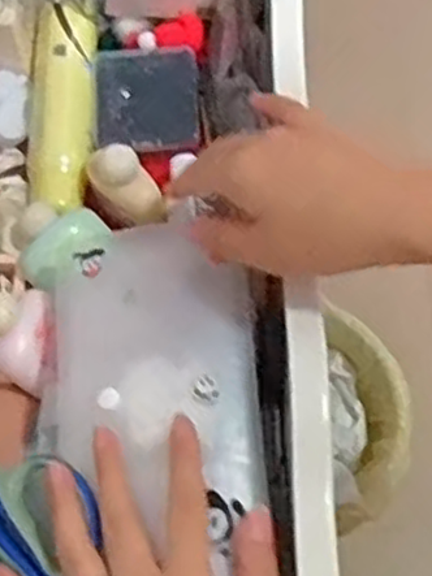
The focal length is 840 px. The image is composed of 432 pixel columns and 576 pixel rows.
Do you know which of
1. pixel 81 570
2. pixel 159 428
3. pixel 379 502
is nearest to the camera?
pixel 81 570

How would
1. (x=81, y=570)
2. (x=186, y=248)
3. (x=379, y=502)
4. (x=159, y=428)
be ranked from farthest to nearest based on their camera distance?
(x=379, y=502) > (x=186, y=248) > (x=159, y=428) > (x=81, y=570)

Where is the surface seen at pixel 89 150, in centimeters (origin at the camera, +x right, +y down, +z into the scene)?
(-8.5, -9.3, 56.6)

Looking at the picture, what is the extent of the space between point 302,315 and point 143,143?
208mm

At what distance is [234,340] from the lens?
449 mm

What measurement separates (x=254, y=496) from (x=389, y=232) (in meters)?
0.146

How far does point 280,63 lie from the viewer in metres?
0.498

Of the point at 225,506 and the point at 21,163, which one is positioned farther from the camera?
the point at 21,163

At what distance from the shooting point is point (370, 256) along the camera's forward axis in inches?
14.94

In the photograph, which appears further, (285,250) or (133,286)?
(133,286)

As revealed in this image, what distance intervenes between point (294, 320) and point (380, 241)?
0.069 metres

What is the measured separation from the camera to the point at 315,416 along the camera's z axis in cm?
40.4

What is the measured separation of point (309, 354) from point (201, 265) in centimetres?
8.6

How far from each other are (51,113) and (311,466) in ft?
1.007

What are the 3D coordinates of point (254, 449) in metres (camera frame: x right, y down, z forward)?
(0.019, 0.082, 0.427)

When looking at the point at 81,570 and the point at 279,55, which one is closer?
the point at 81,570

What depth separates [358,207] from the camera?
37.5cm

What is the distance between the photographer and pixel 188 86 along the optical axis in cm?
57.6

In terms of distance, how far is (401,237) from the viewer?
1.217 ft

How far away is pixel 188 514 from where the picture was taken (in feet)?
1.294

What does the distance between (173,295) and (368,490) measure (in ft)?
1.051

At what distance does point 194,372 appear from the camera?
443 millimetres

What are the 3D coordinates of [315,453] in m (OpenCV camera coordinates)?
(0.047, 0.078, 0.398)
